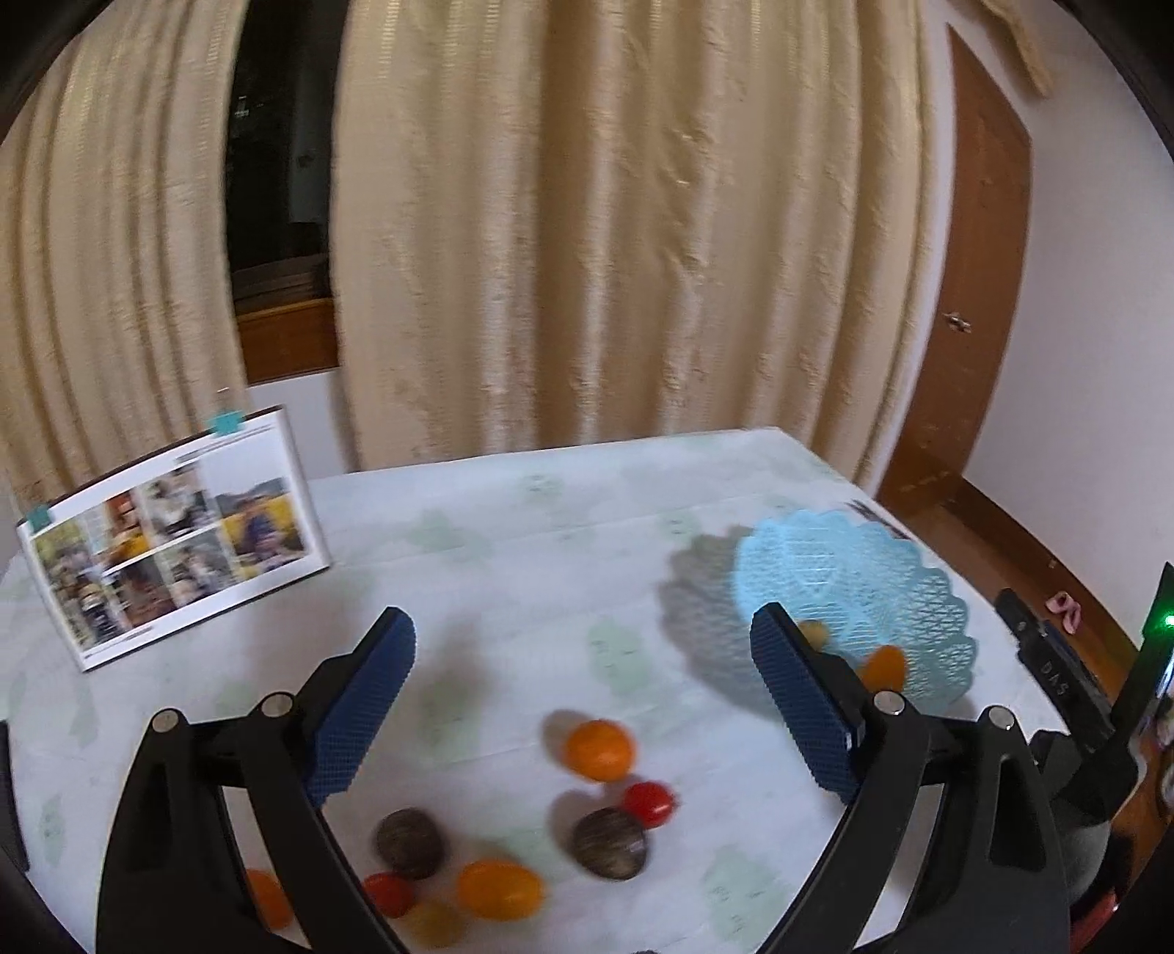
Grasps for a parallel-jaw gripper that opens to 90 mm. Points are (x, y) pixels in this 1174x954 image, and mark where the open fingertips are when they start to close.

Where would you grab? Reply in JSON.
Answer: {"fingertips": [[546, 746], [649, 768]]}

